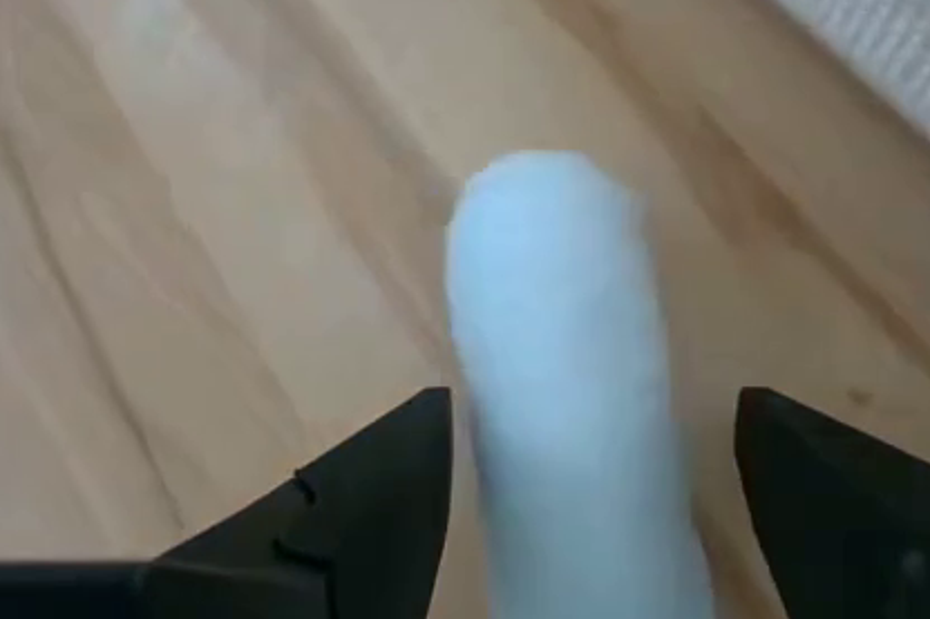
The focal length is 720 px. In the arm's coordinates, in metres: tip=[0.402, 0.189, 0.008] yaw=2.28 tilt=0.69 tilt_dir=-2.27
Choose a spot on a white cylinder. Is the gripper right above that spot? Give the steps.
White cylinder: at (573, 412)
Spot straight below the gripper: (592, 416)
Offset right in the image ≈ -0.004 m
Offset up in the image ≈ 0.000 m
Image right, in the arm's axes = (cos(yaw), sin(yaw)) = (cos(2.28), sin(2.28)) = (-0.651, 0.759)
Image up, in the arm's axes = (-sin(yaw), cos(yaw)) = (-0.759, -0.651)
Move = offset right × image right + offset up × image up = -0.004 × (-0.651, 0.759) + 0.000 × (-0.759, -0.651) = (0.003, -0.003) m
New position = tip + move = (0.402, 0.189) + (0.003, -0.003) = (0.405, 0.186) m
Length of the move = √(0.003² + (-0.003)²) = 0.004 m
Lined up (within 0.02 m)? 0.004 < 0.02, so yes
